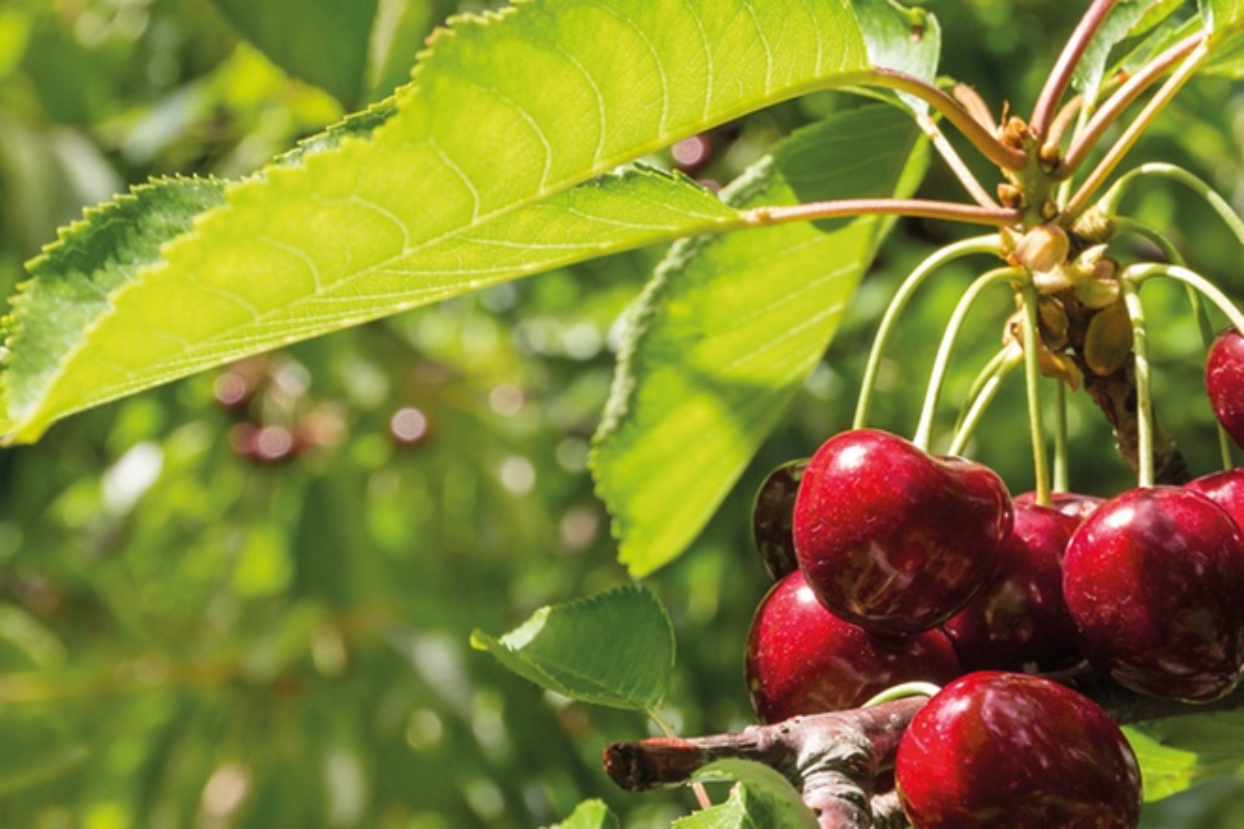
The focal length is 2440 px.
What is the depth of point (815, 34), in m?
0.272
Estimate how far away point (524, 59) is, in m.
0.239
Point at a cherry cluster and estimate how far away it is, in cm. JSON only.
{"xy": [1102, 587], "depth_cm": 25.6}
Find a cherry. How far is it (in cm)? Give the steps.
Position in the image: (1017, 779)
Opposite edges: (901, 738), (1137, 822)
Apparent size = √((1137 - 901)² + (822 - 738)²) = 251 px
True size ≈ 2.5 cm
Depth = focal length × true size / apparent size = 2440 × 2.5 / 251 = 24.3 cm
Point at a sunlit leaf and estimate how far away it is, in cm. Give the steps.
Position in the image: (593, 649)
Opposite edges: (471, 642), (672, 649)
Apparent size = √((672 - 471)² + (649 - 642)²) = 201 px
True size ≈ 2.2 cm
Depth = focal length × true size / apparent size = 2440 × 2.2 / 201 = 26.7 cm
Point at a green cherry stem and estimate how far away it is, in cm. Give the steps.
Position in the image: (1194, 306)
Opposite edges: (1137, 220), (1233, 466)
Apparent size = √((1233 - 1137)² + (466 - 220)²) = 264 px
True size ≈ 3.2 cm
Depth = focal length × true size / apparent size = 2440 × 3.2 / 264 = 29.6 cm
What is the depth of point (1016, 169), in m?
0.299
